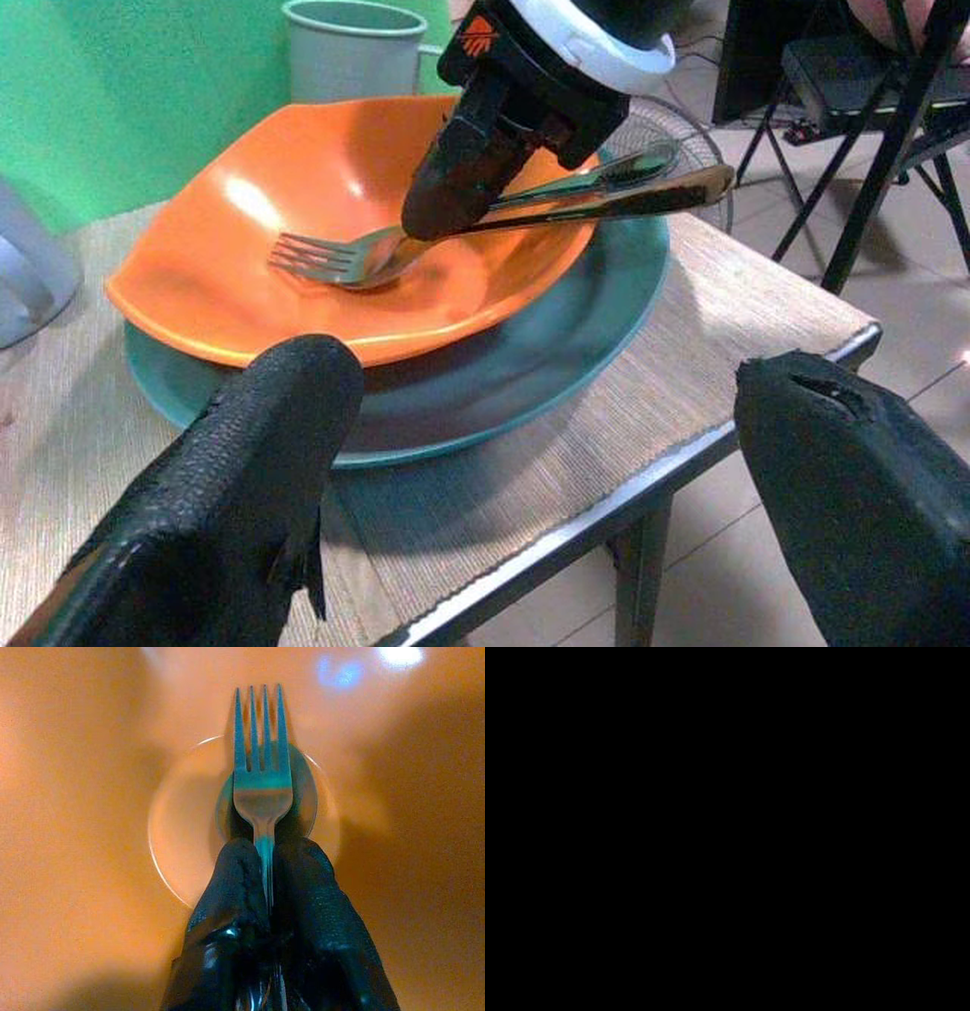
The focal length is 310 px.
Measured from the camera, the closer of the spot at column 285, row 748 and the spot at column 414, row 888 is the spot at column 414, row 888.
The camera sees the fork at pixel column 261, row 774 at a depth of 0.125 metres.
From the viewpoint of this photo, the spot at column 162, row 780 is 0.138 metres away.
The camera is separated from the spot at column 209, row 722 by 0.135 metres.
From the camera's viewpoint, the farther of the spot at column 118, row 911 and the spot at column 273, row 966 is the spot at column 118, row 911.
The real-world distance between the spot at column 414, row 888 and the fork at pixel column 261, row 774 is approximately 0.070 metres.
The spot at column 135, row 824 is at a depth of 0.133 metres.
